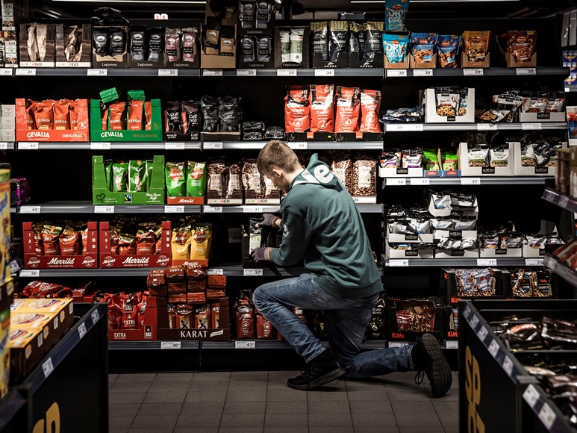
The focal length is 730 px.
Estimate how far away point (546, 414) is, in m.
2.191
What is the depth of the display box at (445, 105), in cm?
503.9
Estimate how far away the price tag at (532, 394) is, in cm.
234.6
